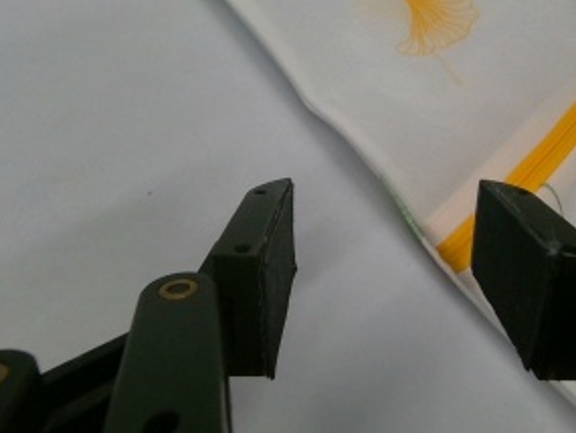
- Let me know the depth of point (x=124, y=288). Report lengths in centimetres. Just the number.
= 13.3
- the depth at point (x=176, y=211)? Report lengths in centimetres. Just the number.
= 14.1
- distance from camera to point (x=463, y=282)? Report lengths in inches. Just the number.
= 5.8
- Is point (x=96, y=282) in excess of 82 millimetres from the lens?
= Yep
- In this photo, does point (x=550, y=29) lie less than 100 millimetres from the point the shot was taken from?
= Nope
